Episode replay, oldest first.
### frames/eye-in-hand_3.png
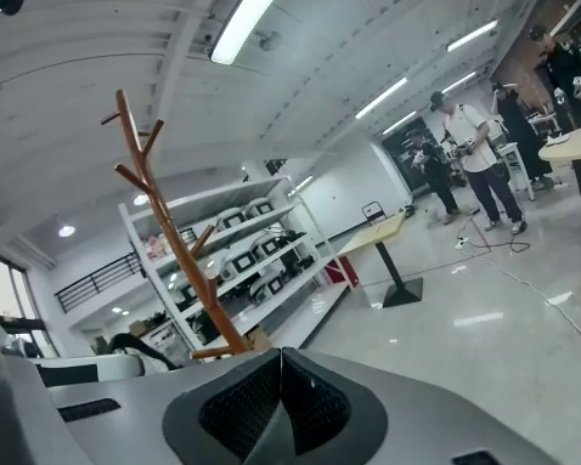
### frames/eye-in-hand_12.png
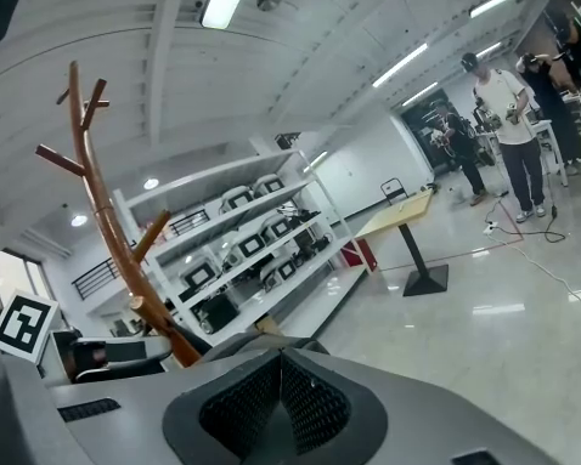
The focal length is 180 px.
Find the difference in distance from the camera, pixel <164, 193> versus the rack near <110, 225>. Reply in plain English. It's 1.05 m deeper.
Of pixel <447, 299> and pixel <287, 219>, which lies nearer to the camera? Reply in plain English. The closer one is pixel <447, 299>.
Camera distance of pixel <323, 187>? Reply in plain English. About 2.23 m from the camera.
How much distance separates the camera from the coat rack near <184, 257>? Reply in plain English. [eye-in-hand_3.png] Depth: 0.33 m.
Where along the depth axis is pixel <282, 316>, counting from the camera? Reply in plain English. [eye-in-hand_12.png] The camera is 2.06 m from pixel <282, 316>.
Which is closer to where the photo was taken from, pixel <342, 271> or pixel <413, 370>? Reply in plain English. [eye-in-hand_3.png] Pixel <413, 370> is in front.
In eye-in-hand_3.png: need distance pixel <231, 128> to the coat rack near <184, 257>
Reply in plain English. About 2.76 m, straight-line.
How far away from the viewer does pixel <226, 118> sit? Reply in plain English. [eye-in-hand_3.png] Pixel <226, 118> sits about 2.26 m away.
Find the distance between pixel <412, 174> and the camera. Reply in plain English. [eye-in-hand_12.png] The camera is 4.22 m from pixel <412, 174>.
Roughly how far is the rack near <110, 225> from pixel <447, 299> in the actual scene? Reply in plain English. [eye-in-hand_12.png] Looks like 1.80 m.
